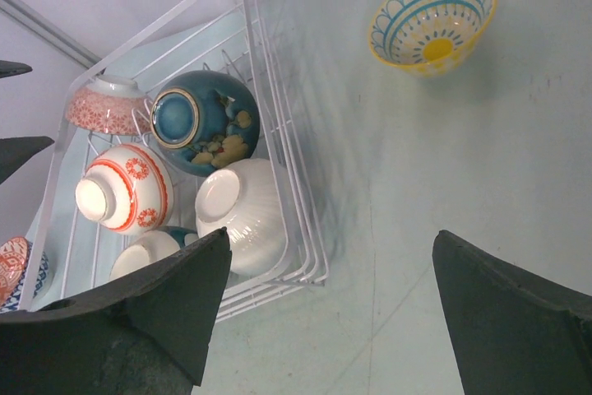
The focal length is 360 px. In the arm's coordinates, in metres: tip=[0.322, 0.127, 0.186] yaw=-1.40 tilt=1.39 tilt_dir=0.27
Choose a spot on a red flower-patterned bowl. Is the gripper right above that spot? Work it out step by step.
Red flower-patterned bowl: at (109, 99)
Where the gripper would land: (428, 306)
Gap right in the picture ≈ -0.346 m
Gap up in the picture ≈ 0.264 m
Picture right, in the arm's axes = (cos(yaw), sin(yaw)) = (cos(-1.40), sin(-1.40)) = (0.170, -0.985)
Picture up, in the arm's axes = (-sin(yaw), cos(yaw)) = (0.985, 0.170)
Move = gap right * picture right + gap up * picture up = -0.346 * (0.170, -0.985) + 0.264 * (0.985, 0.170) = (0.201, 0.386) m
Goal = tip + move = (0.322, 0.127) + (0.201, 0.386) = (0.523, 0.513) m
Length of the move = sqrt(0.201^2 + 0.386^2) = 0.435 m
Lined up (within 0.02 m)? 0.435 >= 0.02, so no
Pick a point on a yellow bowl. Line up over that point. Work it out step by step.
Yellow bowl: at (424, 33)
Where the gripper would land: (428, 306)
Gap right in the picture ≈ 0.035 m
Gap up in the picture ≈ 0.288 m
Picture right, in the arm's axes = (cos(yaw), sin(yaw)) = (cos(-1.40), sin(-1.40)) = (0.170, -0.985)
Picture up, in the arm's axes = (-sin(yaw), cos(yaw)) = (0.985, 0.170)
Move = gap right * picture right + gap up * picture up = 0.035 * (0.170, -0.985) + 0.288 * (0.985, 0.170) = (0.290, 0.014) m
Goal = tip + move = (0.322, 0.127) + (0.290, 0.014) = (0.612, 0.141) m
Length of the move = sqrt(0.290^2 + 0.014^2) = 0.290 m
Lined up before the move (within 0.02 m)? 0.290 >= 0.02, so no
